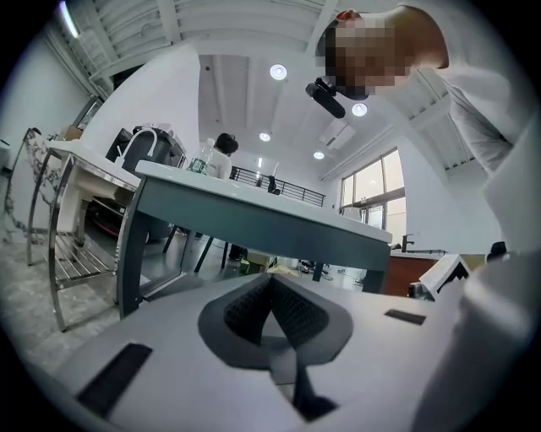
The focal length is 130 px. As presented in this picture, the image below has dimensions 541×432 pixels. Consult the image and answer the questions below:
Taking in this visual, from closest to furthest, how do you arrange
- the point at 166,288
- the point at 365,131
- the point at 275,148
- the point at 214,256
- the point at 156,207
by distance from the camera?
1. the point at 156,207
2. the point at 166,288
3. the point at 214,256
4. the point at 365,131
5. the point at 275,148

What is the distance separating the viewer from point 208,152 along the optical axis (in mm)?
420

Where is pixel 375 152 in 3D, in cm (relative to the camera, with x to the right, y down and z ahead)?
(440.0, -259.0, 415.2)

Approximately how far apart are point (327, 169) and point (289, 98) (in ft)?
13.917

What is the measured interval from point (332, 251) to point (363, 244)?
0.093 m

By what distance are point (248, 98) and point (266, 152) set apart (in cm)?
277.3

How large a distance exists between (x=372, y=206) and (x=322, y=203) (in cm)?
289.1

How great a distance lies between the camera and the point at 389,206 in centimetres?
347.5

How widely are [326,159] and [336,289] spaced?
7.415 m

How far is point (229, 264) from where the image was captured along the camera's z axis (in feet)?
4.179

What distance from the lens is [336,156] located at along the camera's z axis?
573.4 centimetres

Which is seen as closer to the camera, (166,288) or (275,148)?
(166,288)

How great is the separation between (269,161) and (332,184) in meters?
3.671

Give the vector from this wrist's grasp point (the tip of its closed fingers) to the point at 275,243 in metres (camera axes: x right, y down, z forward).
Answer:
(0.002, 0.003, 0.127)

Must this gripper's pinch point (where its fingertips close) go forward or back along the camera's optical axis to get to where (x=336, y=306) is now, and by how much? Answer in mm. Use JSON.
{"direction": "back", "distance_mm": 64}

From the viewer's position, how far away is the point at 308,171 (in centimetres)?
686.0

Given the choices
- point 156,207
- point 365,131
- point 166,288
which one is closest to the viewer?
point 156,207

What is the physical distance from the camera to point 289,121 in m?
4.732

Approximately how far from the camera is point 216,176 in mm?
874

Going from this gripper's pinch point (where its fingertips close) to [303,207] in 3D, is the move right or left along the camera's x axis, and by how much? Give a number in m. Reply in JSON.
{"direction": "right", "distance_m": 0.058}

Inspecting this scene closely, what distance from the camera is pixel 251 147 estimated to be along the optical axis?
6.153m

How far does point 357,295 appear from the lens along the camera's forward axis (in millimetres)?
50

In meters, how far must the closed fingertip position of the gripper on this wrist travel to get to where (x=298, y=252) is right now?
0.142

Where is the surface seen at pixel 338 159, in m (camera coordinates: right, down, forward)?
(3.465, -2.812, 5.794)

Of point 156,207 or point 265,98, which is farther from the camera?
point 265,98

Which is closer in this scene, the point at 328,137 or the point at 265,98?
the point at 265,98

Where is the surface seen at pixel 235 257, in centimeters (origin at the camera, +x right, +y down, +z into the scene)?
(-43.6, 54.6, 150.0)
